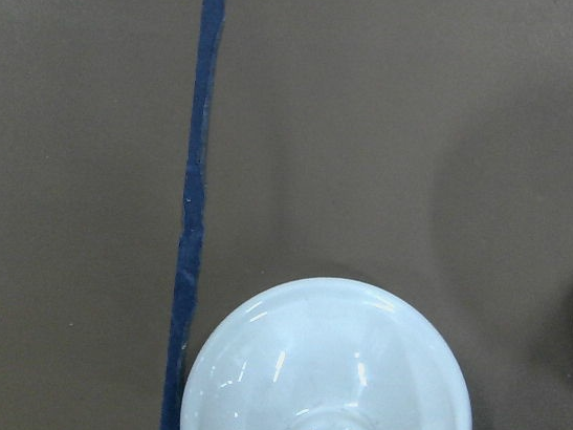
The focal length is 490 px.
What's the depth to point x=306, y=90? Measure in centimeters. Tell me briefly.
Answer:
Looks like 20.1 centimetres.
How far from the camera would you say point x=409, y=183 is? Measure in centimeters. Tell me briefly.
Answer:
It's 19.9 centimetres away.
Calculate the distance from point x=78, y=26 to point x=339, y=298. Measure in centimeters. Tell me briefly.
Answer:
Roughly 15.6 centimetres in a straight line.
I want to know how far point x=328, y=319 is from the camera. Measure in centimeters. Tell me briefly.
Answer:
Depth: 18.6 centimetres.
